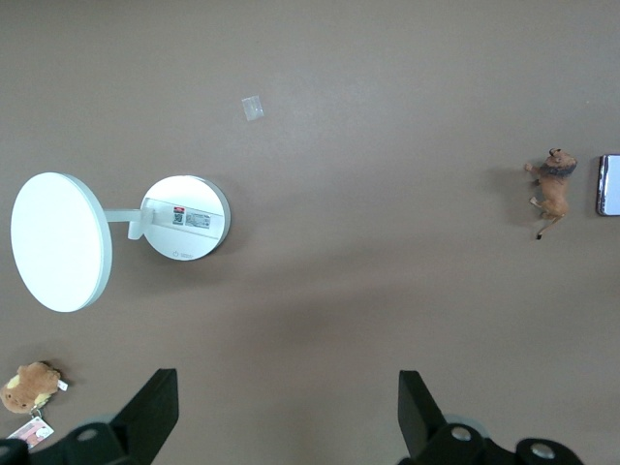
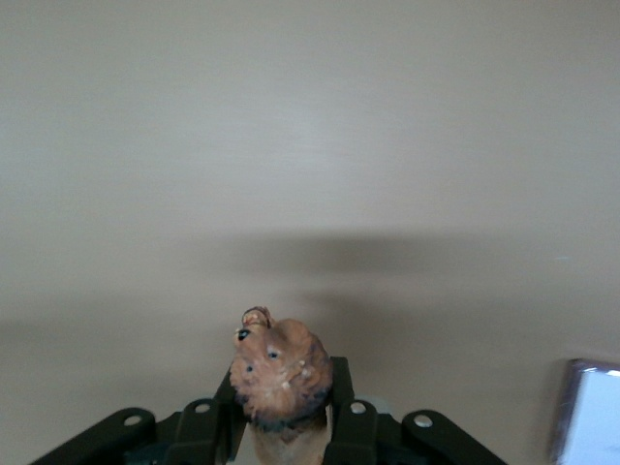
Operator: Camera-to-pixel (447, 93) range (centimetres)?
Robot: ~26.3 centimetres.
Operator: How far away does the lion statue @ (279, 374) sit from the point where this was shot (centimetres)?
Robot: ~11.8 centimetres.
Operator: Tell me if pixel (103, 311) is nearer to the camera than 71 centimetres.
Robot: Yep.
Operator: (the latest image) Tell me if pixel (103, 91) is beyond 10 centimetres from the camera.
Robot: Yep.
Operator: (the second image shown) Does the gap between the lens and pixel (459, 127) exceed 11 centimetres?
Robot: Yep.
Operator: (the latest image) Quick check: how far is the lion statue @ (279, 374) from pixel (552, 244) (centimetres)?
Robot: ~24.6 centimetres.
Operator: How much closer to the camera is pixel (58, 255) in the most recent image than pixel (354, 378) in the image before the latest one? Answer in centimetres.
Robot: 30.0 centimetres.
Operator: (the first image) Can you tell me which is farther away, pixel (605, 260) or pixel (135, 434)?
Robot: Pixel (605, 260).
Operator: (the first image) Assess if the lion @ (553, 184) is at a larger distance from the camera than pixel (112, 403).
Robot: Nope.
